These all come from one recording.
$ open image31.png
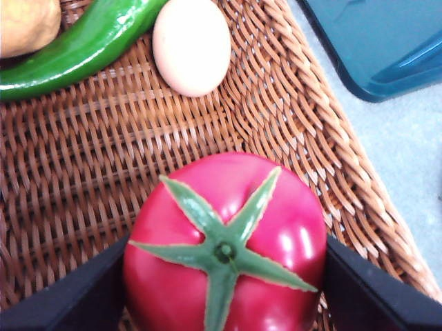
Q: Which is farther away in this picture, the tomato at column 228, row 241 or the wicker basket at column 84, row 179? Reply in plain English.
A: The wicker basket, it's more distant.
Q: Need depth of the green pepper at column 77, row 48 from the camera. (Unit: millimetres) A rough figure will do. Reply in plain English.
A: About 167 mm.
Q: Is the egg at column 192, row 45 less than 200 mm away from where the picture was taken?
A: yes
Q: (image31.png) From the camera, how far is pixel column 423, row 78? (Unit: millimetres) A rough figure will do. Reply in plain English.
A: It's about 250 mm away.
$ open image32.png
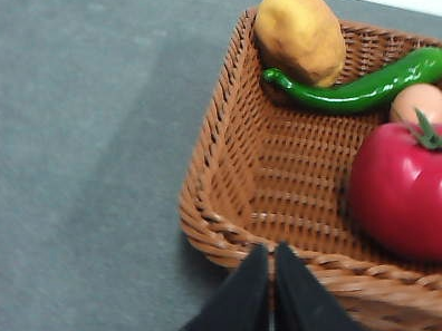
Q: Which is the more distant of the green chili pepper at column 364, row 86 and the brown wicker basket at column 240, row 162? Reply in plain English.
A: Looks like the green chili pepper.
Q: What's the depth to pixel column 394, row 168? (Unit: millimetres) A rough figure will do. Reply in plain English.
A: Around 253 mm.
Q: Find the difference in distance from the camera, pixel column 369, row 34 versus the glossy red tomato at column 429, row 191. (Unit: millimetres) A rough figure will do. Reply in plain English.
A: 182 mm farther.
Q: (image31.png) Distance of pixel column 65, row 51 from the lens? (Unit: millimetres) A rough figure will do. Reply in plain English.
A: Pixel column 65, row 51 sits about 165 mm away.
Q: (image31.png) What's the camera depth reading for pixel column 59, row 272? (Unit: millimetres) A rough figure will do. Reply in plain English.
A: 151 mm.
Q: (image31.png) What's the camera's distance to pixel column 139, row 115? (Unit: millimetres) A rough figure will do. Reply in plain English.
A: Its depth is about 185 mm.
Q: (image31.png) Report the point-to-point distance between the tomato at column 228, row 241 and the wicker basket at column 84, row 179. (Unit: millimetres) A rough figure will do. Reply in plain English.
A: Estimated: 117 mm.
